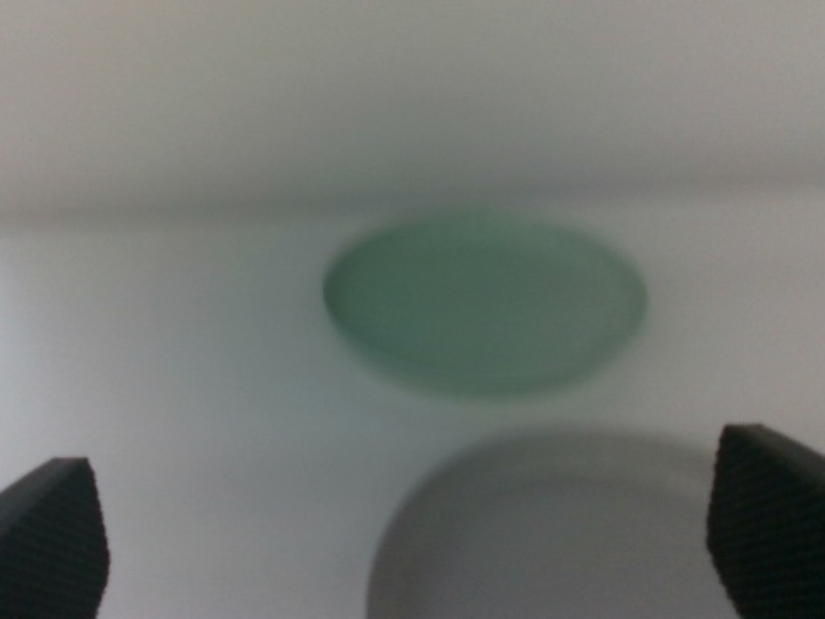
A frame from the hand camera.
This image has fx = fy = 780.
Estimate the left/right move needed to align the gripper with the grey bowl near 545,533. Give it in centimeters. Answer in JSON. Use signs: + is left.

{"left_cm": -6.8}

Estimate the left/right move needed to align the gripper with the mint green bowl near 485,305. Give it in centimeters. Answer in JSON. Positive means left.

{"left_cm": -6.3}

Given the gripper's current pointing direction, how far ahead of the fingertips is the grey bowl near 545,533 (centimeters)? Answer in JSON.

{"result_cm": 16.8}

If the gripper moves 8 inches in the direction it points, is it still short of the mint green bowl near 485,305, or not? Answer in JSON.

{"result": true}

